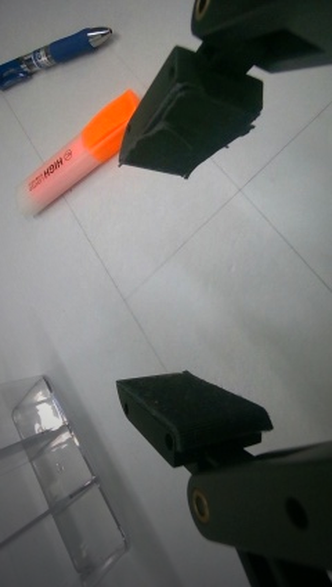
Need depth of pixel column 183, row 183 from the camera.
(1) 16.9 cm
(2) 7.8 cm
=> 1
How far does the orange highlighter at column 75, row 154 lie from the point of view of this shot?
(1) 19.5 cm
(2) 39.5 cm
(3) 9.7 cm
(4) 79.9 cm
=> 1
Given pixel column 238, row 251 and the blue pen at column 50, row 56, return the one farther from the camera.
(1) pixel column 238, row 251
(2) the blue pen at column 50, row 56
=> 2
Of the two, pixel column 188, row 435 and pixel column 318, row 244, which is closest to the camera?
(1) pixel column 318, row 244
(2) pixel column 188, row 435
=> 2
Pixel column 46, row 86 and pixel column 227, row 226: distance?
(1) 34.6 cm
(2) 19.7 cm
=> 2
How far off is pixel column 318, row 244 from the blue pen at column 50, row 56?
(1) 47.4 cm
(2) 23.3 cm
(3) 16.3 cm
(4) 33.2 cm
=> 2
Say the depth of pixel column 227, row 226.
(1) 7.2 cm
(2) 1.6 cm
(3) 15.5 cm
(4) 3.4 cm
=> 3
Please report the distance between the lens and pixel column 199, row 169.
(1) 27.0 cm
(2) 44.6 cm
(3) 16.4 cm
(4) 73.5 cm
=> 3
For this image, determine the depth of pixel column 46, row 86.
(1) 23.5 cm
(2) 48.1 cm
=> 1
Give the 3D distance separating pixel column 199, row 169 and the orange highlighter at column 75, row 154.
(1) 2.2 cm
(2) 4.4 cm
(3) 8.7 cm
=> 3
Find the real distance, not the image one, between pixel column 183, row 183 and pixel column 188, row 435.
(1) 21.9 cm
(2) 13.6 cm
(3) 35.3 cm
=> 2
